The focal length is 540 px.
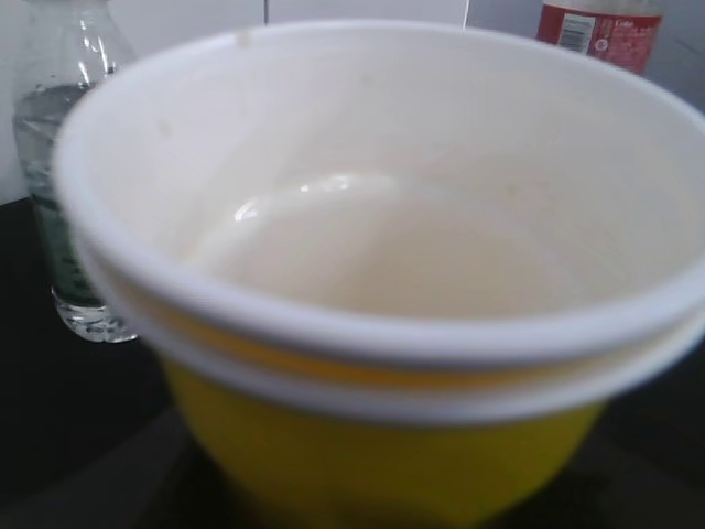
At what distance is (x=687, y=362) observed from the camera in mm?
277

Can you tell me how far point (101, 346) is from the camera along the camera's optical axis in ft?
0.854

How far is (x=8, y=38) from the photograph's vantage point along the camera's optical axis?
0.353 m

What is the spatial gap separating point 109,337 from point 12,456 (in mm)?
67

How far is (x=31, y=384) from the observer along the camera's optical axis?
237 mm

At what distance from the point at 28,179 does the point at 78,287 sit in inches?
2.05

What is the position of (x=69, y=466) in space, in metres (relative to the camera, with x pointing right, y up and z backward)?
(-0.105, -0.082, -0.204)

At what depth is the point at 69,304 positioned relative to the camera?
0.849 feet

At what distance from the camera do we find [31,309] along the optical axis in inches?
11.03

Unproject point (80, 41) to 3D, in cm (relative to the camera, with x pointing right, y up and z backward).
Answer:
(-11.0, 8.3, -22.2)

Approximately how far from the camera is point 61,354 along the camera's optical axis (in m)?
0.254

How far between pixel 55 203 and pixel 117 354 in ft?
0.247

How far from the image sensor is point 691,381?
264 millimetres

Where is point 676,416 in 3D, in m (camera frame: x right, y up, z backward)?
(0.146, -0.076, -0.245)

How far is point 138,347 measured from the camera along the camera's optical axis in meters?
0.261
